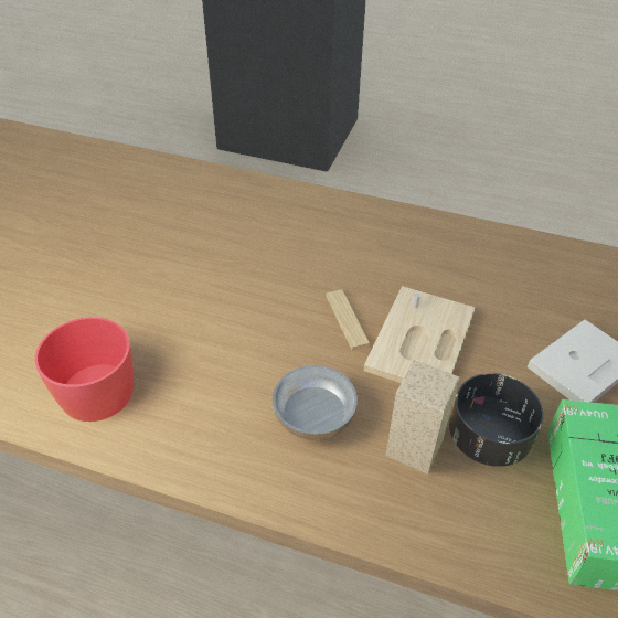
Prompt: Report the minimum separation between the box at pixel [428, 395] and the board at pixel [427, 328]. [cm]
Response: 5.1

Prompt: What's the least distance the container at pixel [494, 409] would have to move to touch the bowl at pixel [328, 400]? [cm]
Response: 9.7

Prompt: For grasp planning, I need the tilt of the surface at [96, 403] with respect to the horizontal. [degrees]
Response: 83

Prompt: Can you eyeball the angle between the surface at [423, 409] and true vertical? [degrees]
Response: 1

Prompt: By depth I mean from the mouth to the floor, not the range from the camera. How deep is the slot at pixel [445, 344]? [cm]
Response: 0.8

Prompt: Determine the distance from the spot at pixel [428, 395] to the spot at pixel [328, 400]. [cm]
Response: 14.5

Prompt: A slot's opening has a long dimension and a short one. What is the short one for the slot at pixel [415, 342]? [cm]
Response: 2.6

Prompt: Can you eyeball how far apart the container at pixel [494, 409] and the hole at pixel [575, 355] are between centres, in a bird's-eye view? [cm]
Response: 14.2

